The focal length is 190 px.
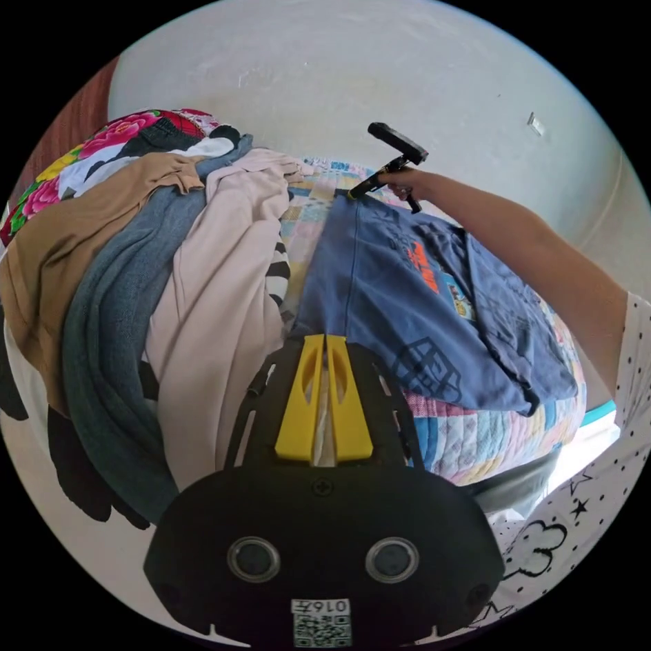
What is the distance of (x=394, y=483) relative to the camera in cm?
4.3

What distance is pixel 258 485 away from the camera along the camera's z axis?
0.04 m

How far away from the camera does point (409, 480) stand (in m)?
0.04

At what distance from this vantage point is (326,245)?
13.34 inches

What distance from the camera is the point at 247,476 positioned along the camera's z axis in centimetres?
4.5

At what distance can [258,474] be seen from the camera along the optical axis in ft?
0.15
